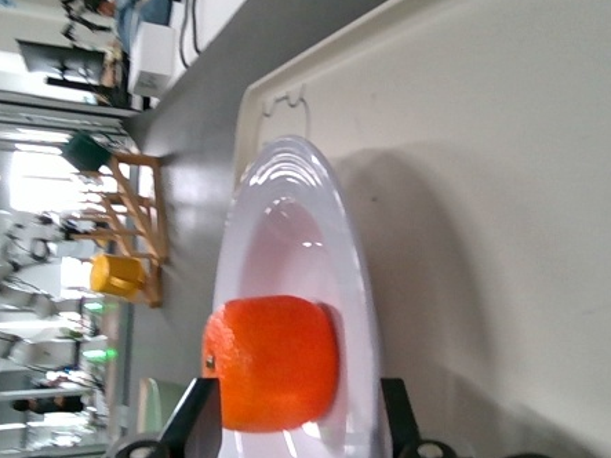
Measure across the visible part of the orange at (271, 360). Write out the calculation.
Actual size ≈ 6.2 cm
Opposite edges: (271, 295), (271, 432)
Apparent size = 432 - 295 = 137 px
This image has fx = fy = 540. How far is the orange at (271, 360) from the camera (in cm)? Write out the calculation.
Distance = focal length · actual size / apparent size = 540 · 6.2 / 137 = 24.4 cm
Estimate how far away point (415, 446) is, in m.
0.12
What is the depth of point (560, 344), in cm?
14.1
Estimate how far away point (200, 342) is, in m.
0.58
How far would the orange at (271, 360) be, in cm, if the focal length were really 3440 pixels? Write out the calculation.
Distance = focal length · actual size / apparent size = 3440 · 6.2 / 137 = 155.7 cm
